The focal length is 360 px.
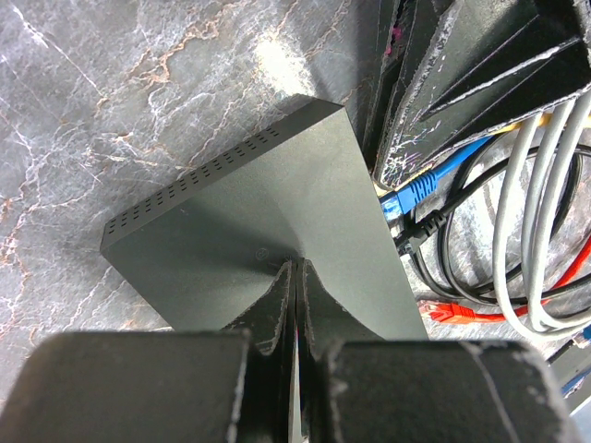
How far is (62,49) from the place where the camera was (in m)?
0.12

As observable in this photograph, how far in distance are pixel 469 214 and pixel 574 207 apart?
0.10m

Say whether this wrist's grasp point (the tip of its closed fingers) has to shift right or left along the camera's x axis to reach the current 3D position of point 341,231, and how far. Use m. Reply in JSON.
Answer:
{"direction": "right", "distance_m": 0.019}

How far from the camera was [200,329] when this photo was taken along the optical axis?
0.15 m

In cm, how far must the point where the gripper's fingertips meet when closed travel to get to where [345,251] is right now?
2.4

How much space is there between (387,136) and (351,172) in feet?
0.06

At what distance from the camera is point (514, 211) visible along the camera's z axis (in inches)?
9.06

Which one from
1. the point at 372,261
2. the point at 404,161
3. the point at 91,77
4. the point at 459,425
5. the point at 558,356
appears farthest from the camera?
the point at 558,356

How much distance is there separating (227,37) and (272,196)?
6.0 centimetres

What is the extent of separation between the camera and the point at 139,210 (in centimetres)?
13.5

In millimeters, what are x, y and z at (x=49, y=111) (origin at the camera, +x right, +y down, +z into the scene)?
(-85, -38, 121)

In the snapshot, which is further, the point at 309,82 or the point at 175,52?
the point at 309,82

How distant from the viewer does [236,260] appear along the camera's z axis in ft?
0.46

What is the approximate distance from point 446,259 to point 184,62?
0.17m

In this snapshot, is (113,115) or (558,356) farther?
(558,356)

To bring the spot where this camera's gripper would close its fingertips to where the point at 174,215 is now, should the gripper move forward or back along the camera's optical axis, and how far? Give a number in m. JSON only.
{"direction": "back", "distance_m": 0.025}

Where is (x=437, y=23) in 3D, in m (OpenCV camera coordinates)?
(0.038, -0.056, 0.100)

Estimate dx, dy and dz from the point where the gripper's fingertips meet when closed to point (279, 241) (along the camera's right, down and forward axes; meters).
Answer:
(-0.007, -0.011, -0.005)

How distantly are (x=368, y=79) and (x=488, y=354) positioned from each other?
0.15 meters

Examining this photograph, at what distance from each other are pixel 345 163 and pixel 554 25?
0.08 metres

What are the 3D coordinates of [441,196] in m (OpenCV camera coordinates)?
(0.079, -0.015, 0.201)

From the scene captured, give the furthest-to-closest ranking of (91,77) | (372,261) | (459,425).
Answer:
(372,261), (91,77), (459,425)

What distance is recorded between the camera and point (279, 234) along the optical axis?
0.468 feet

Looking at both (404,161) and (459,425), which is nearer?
(459,425)

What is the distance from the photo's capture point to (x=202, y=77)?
0.439 feet

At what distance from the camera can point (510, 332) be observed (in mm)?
290

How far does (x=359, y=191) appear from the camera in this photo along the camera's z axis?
148 millimetres
